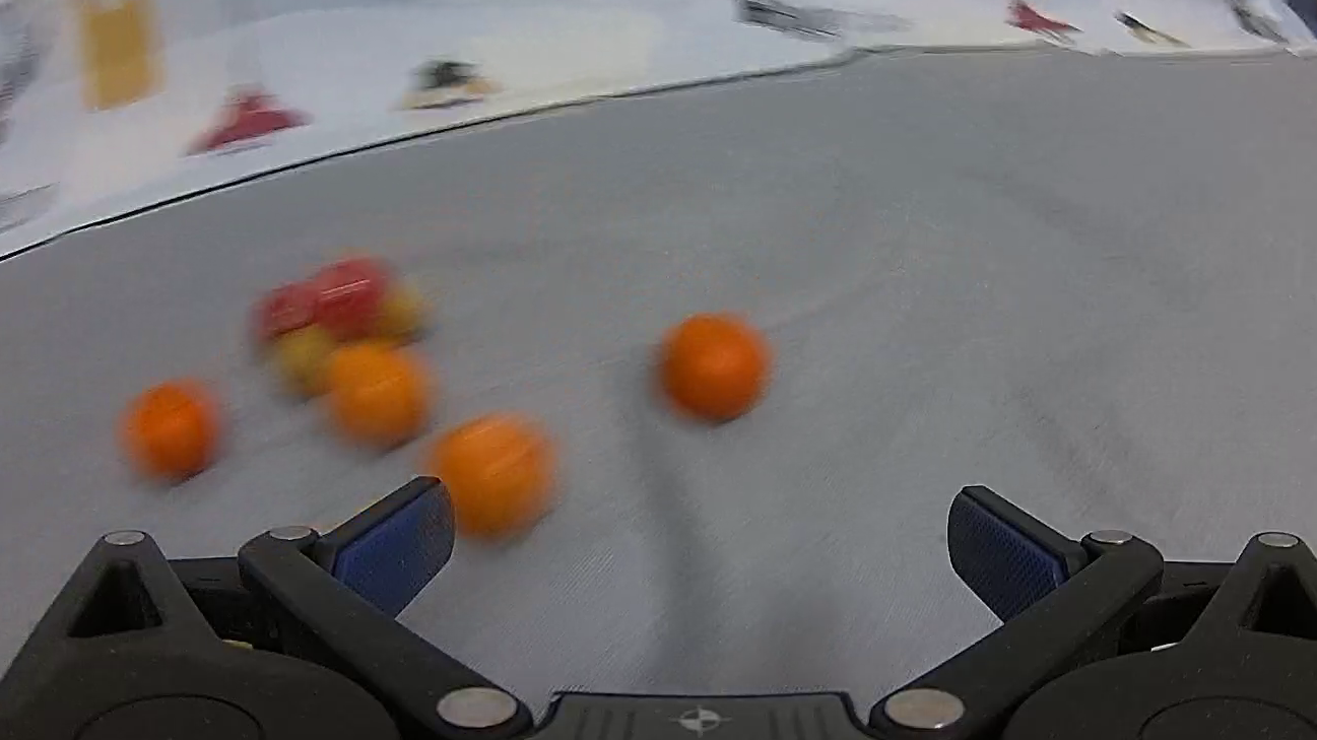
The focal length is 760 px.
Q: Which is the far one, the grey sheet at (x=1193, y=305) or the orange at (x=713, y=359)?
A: The grey sheet is more distant.
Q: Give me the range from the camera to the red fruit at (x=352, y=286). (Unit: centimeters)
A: Roughly 27 centimeters.
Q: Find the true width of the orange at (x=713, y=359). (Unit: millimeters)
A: 36 millimeters, roughly.
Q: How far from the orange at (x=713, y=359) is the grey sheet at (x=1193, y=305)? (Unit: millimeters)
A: It comes to 232 millimeters.
